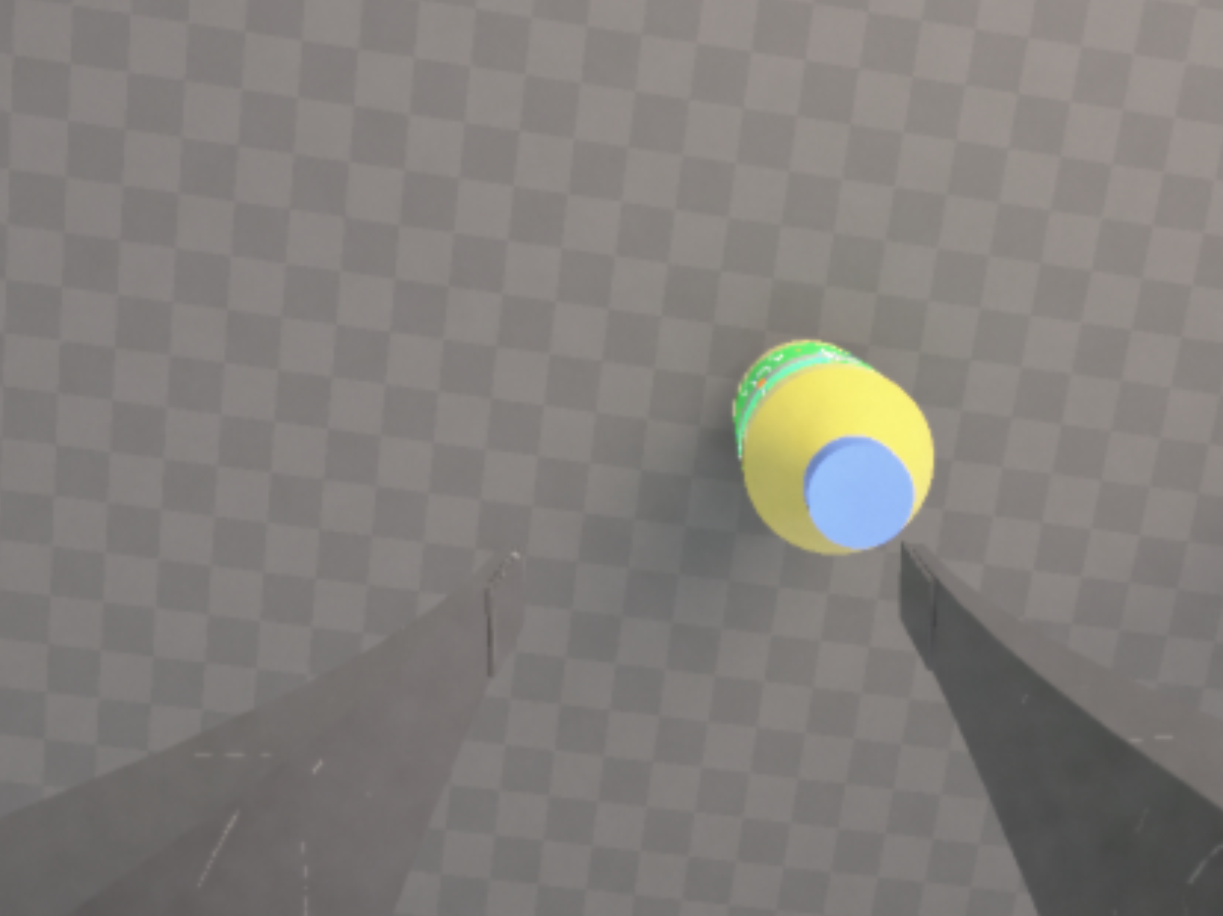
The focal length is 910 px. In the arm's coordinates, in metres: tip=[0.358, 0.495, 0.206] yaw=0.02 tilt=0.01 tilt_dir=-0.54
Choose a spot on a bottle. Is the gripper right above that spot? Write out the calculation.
Bottle: at (831, 435)
Spot straight below the gripper: (708, 391)
Offset right in the image ~ 0.036 m
Offset up in the image ~ 0.004 m
Image right, in the arm's axes = (cos(yaw), sin(yaw)) = (cos(0.02), sin(0.02)) = (1.000, 0.020)
Image up, in the arm's axes = (-sin(yaw), cos(yaw)) = (-0.020, 1.000)
Move = offset right * image right + offset up * image up = 0.036 * (1.000, 0.020) + 0.004 * (-0.020, 1.000) = (0.036, 0.005) m
New position = tip + move = (0.358, 0.495) + (0.036, 0.005) = (0.394, 0.500) m
Distance to move = sqrt(0.036**2 + 0.005**2) = 0.036 m
Lined up (within 0.02 m)? 0.036 >= 0.02, so no
